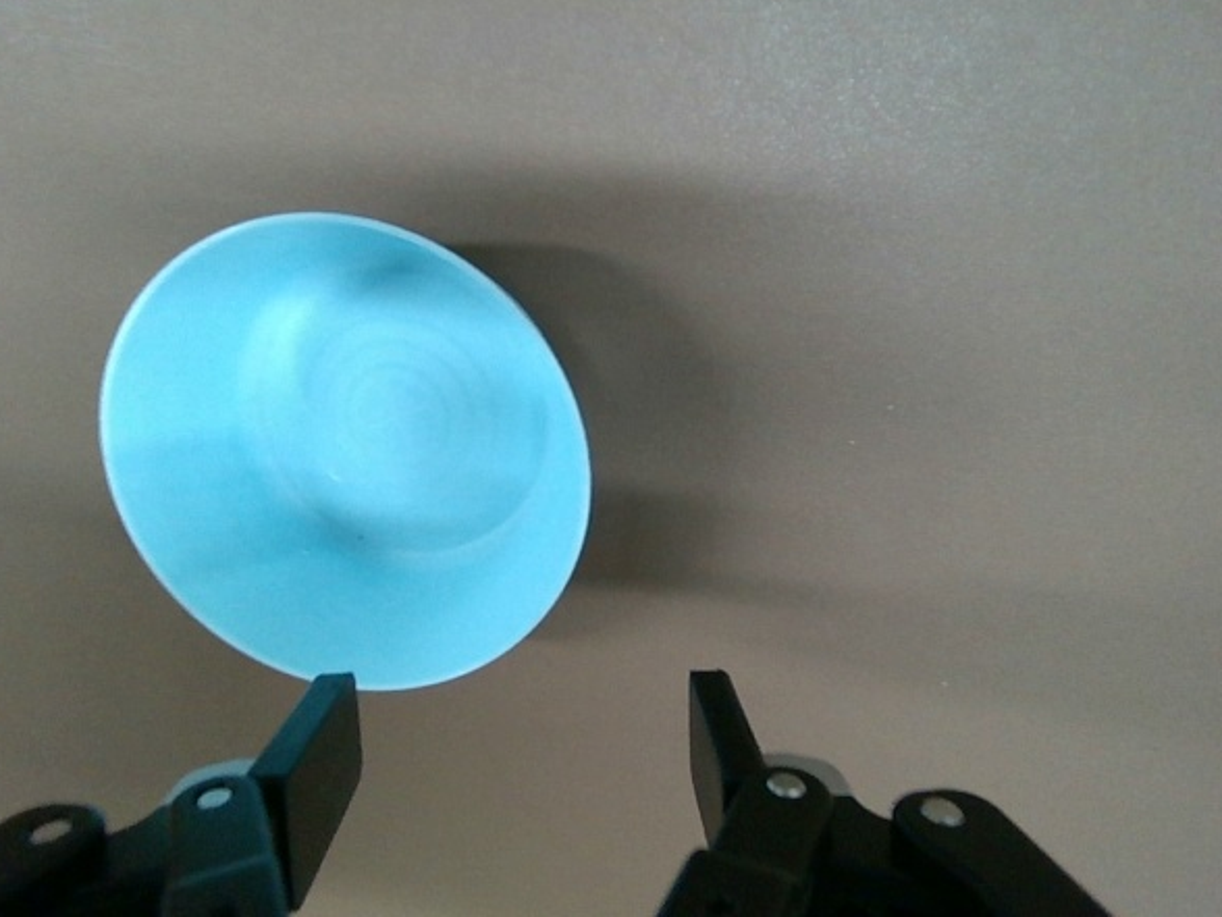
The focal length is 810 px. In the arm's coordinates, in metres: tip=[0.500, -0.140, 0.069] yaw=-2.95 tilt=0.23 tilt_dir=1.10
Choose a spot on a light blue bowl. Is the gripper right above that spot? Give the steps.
Light blue bowl: pixel (348, 458)
Spot straight below the gripper: (558, 601)
Offset right in the picture: about -0.071 m
Offset up in the picture: about 0.023 m
Picture right, in the arm's axes = (cos(yaw), sin(yaw)) = (cos(-2.95), sin(-2.95)) = (-0.982, -0.190)
Picture up, in the arm's axes = (-sin(yaw), cos(yaw)) = (0.190, -0.982)
Move = offset right * picture right + offset up * picture up = -0.071 * (-0.982, -0.190) + 0.023 * (0.190, -0.982) = (0.074, -0.009) m
Target = tip + move = (0.500, -0.140) + (0.074, -0.009) = (0.574, -0.149) m
Distance to move = sqrt(0.074^2 + (-0.009)^2) = 0.075 m
Lined up (within 0.02 m)? 0.075 >= 0.02, so no
